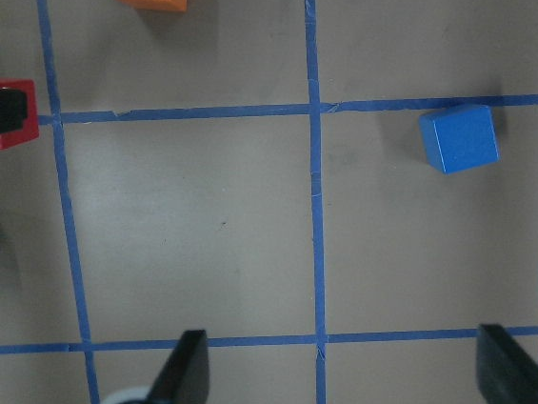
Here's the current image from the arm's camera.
Is the tool center point of the end effector to the right of the blue block @ [458, 133]? nope
left or right: which way does the blue block @ [458, 133] go to reach the red block @ [29, 133]? left
